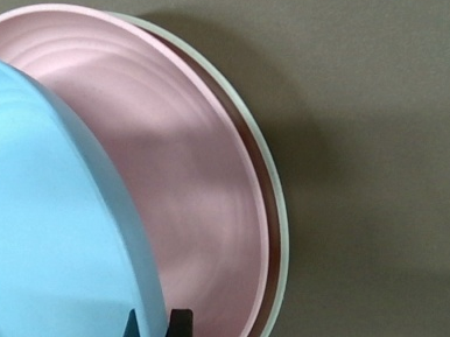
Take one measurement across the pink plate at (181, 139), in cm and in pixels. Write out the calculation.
Physical span ≈ 16.3 cm
Edge pixels: (43, 4), (279, 301)
Span in pixels = √((279 - 43)² + (301 - 4)²) = 379 px
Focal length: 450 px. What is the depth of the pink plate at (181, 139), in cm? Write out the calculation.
Distance from the camera = focal length · physical span / span in pixels = 450 · 16.3 / 379 = 19.4 cm
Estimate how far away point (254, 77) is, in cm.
19.4
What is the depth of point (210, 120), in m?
0.191
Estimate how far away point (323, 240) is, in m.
0.193
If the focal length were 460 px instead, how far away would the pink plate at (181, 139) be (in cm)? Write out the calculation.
Distance from the camera = focal length · physical span / span in pixels = 460 · 16.3 / 379 = 19.8 cm
